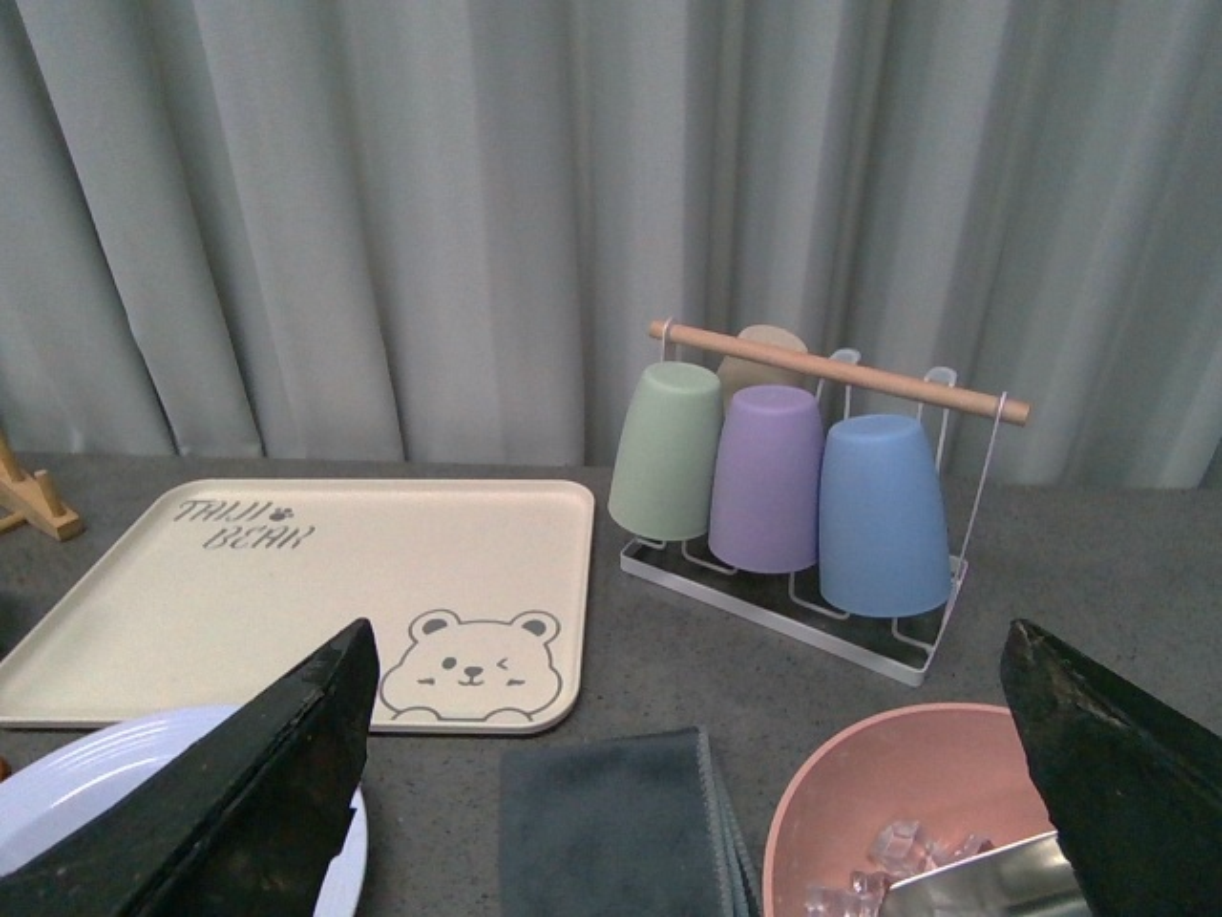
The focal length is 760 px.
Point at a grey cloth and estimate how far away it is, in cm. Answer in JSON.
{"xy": [617, 826], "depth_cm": 38.1}
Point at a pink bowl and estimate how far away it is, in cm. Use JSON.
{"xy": [944, 765], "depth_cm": 34.2}
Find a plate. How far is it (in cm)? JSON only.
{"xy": [83, 778], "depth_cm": 40.5}
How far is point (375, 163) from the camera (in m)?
0.61
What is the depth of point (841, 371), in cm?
47.7
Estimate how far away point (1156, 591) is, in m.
0.56
